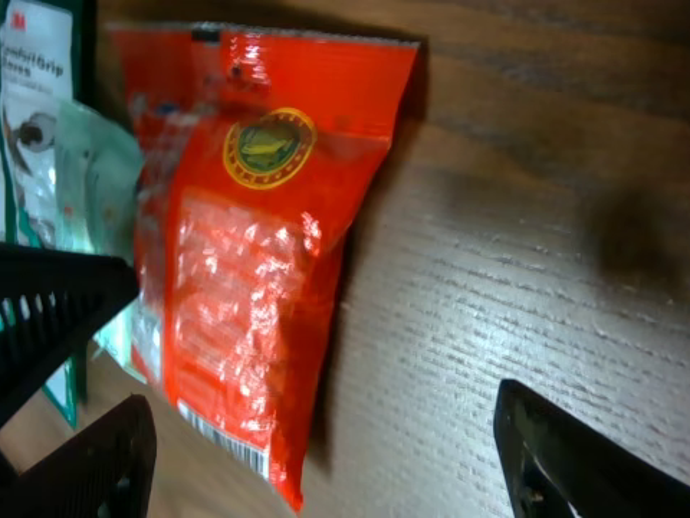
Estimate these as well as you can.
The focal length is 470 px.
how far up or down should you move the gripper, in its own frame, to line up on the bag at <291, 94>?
up: 5.8 cm

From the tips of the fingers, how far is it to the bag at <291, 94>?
9.3 cm

